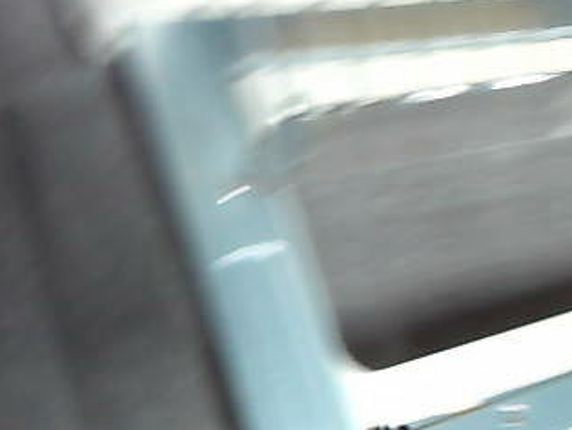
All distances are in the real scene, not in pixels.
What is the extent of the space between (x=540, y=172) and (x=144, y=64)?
0.169 m

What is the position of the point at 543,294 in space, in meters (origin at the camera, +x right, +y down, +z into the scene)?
(0.105, 0.032, 0.327)

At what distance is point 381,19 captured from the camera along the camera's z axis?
30.3 centimetres

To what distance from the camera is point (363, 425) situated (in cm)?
25.3

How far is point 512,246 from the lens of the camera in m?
0.330

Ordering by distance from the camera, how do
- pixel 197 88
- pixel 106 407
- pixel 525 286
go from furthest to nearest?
1. pixel 525 286
2. pixel 197 88
3. pixel 106 407

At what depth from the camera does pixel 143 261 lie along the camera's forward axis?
0.283 metres

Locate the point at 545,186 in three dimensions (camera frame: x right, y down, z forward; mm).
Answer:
(110, -13, 345)

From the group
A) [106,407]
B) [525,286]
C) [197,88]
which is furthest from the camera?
[525,286]

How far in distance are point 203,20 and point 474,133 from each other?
0.128 meters

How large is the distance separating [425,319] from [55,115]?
0.147 m

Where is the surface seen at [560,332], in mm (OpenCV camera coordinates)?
(94, 40, 273)

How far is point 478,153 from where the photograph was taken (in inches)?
13.38

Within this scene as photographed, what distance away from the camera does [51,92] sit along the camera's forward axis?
0.294m

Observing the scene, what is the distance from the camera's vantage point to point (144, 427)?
265 millimetres

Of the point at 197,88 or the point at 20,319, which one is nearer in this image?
the point at 20,319

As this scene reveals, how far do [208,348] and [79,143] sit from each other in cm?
8.1

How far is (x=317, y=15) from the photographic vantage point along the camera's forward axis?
11.46 inches

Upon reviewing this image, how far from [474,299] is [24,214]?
0.537 feet

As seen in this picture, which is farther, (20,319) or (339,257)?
(339,257)

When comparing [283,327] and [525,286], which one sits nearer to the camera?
[283,327]

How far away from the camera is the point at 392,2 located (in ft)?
0.977

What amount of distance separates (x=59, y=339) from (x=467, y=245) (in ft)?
0.509
